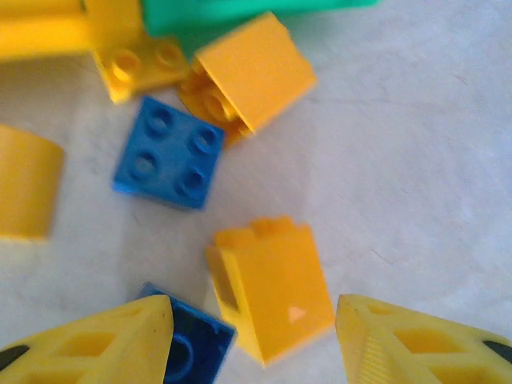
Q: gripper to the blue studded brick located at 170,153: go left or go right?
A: Left
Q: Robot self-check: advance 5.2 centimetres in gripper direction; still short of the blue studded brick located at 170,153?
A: No
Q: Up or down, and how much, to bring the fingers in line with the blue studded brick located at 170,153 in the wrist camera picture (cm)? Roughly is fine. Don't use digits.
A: Four centimetres up
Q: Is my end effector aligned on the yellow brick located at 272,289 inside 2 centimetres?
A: Yes
